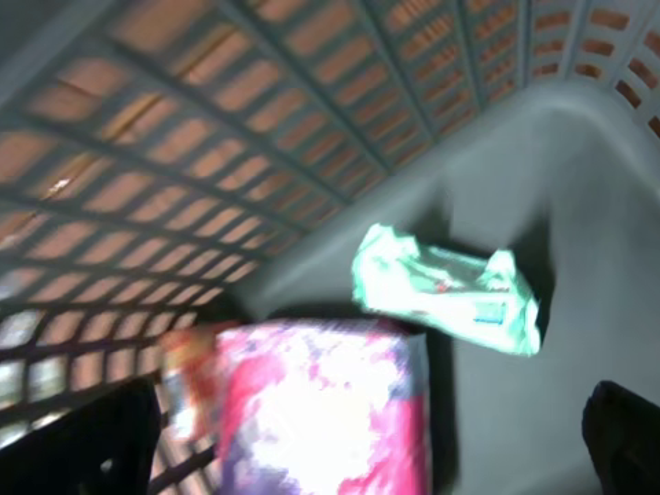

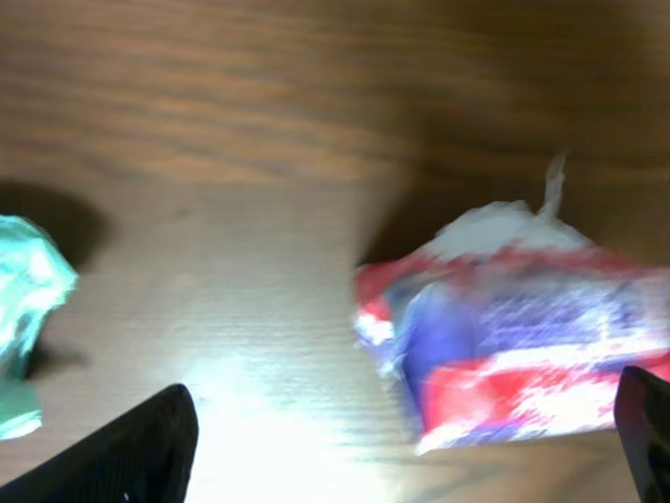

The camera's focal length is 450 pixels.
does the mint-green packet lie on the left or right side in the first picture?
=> Right.
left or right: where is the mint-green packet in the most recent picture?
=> Left.
